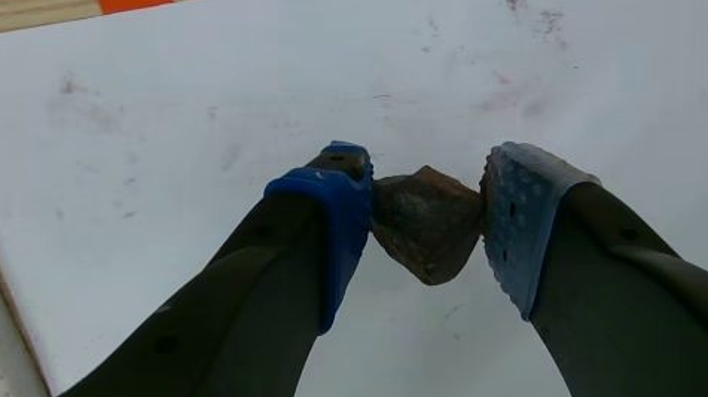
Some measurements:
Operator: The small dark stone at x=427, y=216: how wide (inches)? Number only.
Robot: 1.1
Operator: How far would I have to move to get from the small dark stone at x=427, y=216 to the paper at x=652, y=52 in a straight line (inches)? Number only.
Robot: 2.7
